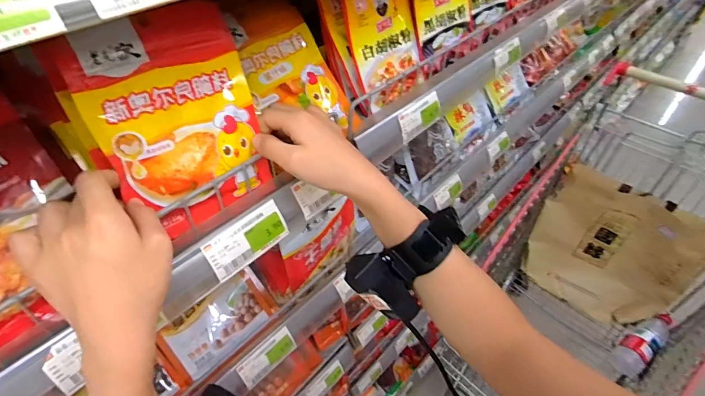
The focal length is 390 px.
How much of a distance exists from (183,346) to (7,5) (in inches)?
15.51

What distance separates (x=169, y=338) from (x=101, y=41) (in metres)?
0.331

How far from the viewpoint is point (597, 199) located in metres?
1.067

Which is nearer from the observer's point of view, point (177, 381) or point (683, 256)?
point (177, 381)

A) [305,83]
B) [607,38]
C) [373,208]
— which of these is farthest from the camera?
[607,38]

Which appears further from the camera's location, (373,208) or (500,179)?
(500,179)

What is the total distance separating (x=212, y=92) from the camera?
0.315 metres

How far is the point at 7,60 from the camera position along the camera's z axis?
0.283 m

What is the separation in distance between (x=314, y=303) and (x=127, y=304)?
34.2 centimetres

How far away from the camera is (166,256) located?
257 mm

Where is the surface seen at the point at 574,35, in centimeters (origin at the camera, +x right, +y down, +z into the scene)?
(57.1, -42.2, 104.2)

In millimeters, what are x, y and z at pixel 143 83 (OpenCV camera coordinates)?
(-151, -83, 272)

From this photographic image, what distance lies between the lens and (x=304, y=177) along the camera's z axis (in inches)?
12.79

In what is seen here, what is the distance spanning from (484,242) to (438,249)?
3.132ft

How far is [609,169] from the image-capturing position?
1156mm

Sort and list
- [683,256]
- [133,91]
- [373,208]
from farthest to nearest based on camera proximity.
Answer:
1. [683,256]
2. [373,208]
3. [133,91]

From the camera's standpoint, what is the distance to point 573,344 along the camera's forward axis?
1088 millimetres

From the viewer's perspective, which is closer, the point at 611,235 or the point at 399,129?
the point at 399,129

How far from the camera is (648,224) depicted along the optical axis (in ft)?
3.370

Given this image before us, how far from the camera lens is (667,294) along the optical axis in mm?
1071

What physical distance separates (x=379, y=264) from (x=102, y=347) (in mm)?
208

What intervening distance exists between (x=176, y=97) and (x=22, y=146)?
4.39 inches

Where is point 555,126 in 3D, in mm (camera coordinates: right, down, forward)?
(627, -225, 1258)
